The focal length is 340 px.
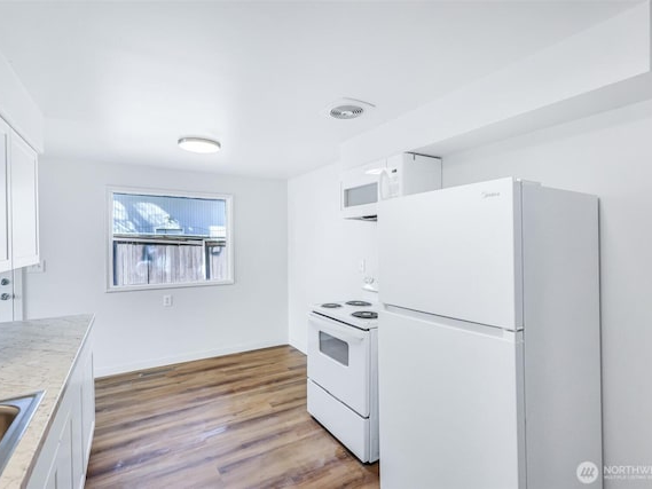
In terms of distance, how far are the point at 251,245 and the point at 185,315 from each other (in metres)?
1.15

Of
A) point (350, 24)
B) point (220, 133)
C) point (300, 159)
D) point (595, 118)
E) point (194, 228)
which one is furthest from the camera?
point (194, 228)

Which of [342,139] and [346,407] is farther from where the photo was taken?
[342,139]

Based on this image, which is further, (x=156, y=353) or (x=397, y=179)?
(x=156, y=353)

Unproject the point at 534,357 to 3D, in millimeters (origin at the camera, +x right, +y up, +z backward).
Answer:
(805, -439, -1339)

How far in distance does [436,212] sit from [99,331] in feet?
11.8

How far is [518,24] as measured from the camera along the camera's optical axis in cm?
137

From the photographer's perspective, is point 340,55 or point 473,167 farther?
point 473,167

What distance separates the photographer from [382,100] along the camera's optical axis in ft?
6.65

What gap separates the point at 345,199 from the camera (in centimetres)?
282

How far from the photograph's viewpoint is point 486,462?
4.40 feet

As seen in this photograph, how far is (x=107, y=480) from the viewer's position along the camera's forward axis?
197cm

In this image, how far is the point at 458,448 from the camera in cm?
144

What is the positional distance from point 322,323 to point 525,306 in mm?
1520

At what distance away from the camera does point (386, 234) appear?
5.96 feet

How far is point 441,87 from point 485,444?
172 cm

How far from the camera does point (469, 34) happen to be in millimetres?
1419

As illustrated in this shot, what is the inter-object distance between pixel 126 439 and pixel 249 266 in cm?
229

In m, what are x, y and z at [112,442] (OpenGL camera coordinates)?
(-1.50, -1.40, -2.34)

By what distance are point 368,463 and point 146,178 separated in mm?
3462

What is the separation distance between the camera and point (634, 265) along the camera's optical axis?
1542 mm

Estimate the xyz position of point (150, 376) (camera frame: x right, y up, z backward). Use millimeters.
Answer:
(-1837, -1379, -3486)

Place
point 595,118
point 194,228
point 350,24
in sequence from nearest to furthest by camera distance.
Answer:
point 350,24, point 595,118, point 194,228
